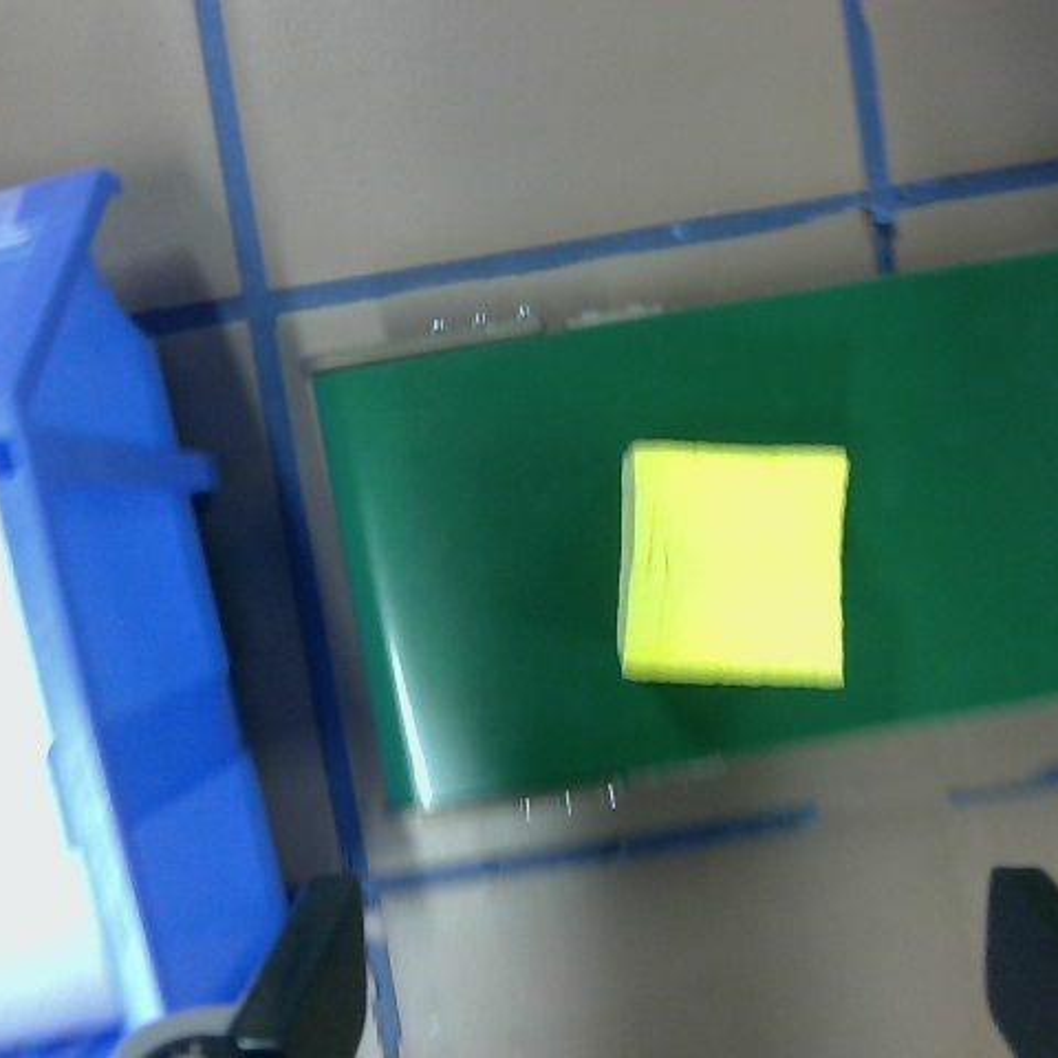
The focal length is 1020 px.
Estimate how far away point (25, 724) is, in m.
0.378
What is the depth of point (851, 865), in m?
0.400
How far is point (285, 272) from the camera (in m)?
0.396
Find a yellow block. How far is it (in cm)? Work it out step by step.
Location: (732, 565)
Edges: (621, 561), (839, 568)
Size in pixels = sqrt((839 - 621)^2 + (568 - 561)^2) = 218 px
Physical size: about 6.6 cm
Depth = focal length * physical size / size in pixels = 1020 * 6.6 / 218 = 30.9 cm
